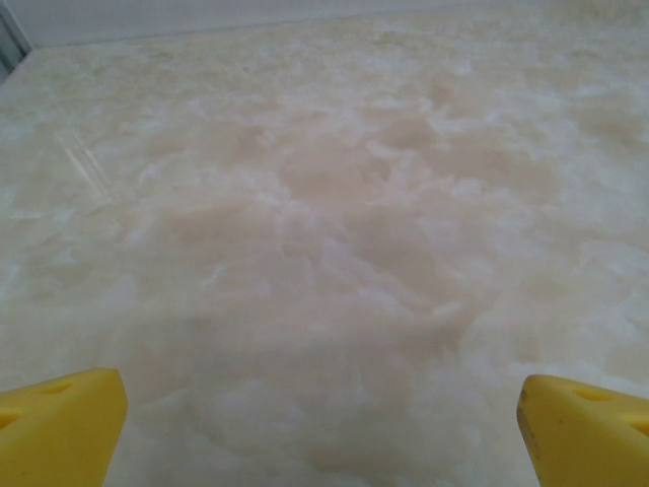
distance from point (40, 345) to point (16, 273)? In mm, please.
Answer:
57 mm
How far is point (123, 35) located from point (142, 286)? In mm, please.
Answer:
351 mm
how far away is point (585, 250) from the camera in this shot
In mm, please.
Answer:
202 mm
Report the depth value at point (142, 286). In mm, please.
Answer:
210 mm
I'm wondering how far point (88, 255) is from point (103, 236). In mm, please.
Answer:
14 mm
